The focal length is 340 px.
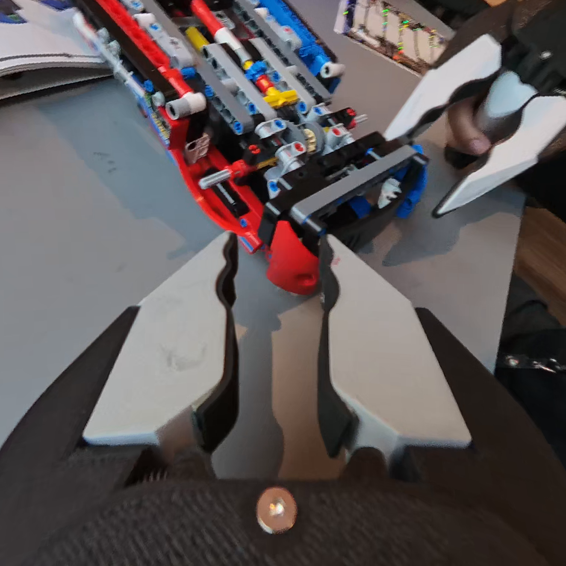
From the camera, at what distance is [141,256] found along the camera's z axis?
7.13 inches

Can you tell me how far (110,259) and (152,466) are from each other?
0.135 m

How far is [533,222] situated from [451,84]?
1.922 m

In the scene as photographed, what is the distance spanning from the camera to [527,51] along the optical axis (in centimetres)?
21.1

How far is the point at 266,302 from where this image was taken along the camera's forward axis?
19.7cm

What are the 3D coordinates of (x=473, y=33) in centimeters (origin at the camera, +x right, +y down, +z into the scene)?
(12.1, -15.9, 21.4)

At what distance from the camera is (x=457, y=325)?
0.246m

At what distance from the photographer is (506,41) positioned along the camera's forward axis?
21.9 cm

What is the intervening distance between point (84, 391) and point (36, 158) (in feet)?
0.561

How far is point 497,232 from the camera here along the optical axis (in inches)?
12.49

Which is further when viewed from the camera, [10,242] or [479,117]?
[479,117]

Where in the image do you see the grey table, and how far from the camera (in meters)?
(3, 236), 0.160 meters

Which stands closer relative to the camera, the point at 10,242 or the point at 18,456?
the point at 18,456

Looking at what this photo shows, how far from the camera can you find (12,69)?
0.177m

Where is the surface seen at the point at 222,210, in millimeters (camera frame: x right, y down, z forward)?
(-33, -40, 186)

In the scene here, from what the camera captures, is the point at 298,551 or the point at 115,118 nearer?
the point at 298,551

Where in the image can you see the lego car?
(225, 81)

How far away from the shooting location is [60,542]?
4.8 cm

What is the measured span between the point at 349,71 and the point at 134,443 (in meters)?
0.397
